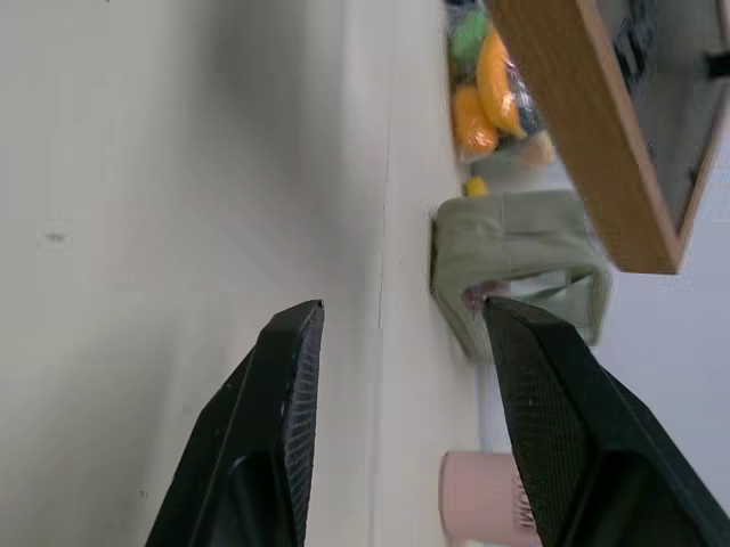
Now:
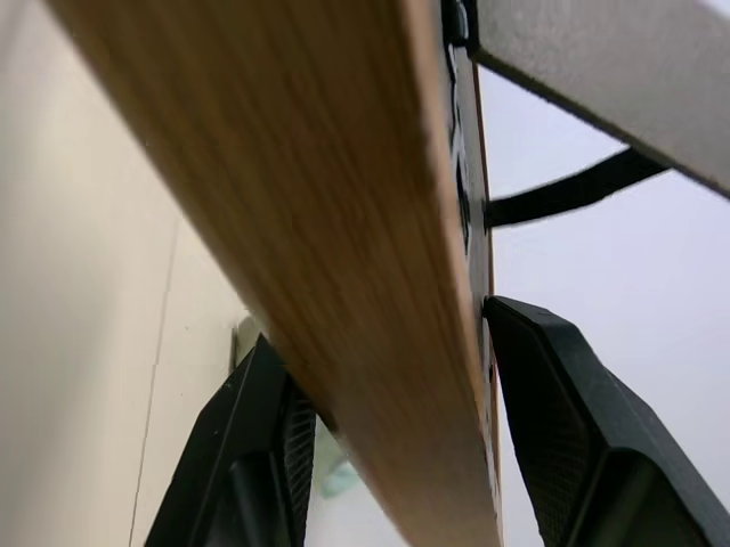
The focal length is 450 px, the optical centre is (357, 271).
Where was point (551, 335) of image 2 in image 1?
on the gripper
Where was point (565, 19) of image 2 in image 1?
out of view
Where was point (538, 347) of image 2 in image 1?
on the gripper
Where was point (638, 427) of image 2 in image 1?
on the gripper
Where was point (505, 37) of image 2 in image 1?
out of view
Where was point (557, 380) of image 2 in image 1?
on the gripper
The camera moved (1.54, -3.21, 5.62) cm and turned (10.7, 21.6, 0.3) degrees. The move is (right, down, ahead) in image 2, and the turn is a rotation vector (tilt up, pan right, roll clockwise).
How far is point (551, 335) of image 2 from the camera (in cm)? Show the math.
Same point in image 1: it moves with the camera, so can't triangulate
Estimated depth ~ 7.1 cm
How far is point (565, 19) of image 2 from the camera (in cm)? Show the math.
Same point in image 1: out of view, so can't triangulate
Estimated depth ~ 5.9 cm
